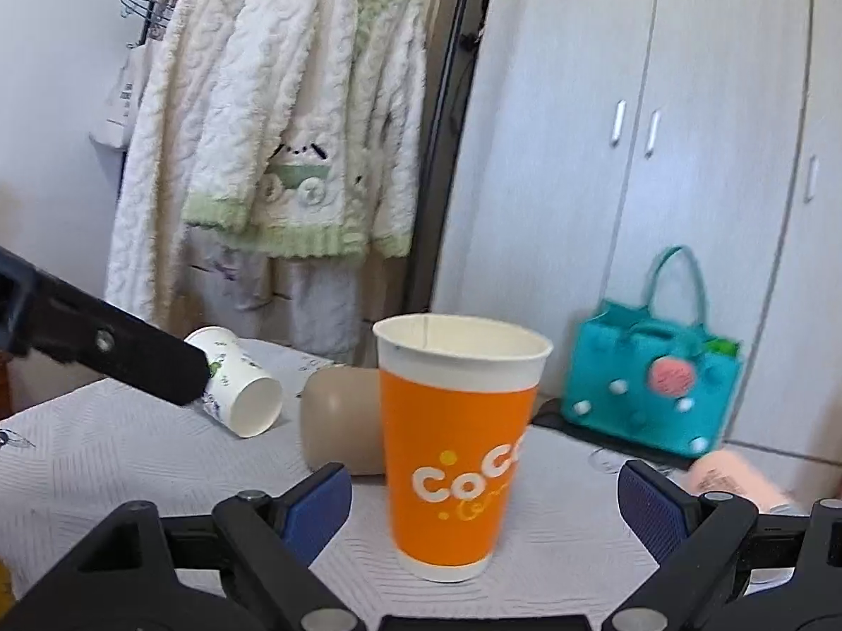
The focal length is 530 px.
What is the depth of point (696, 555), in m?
0.071
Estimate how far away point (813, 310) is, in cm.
94.7
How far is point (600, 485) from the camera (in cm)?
41.9
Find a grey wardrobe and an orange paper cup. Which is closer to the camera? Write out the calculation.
Grey wardrobe: at (721, 85), depth ≈ 88.4 cm
Orange paper cup: at (459, 381), depth ≈ 22.9 cm
Compare the depths: 22.9 < 88.4
Closer: orange paper cup
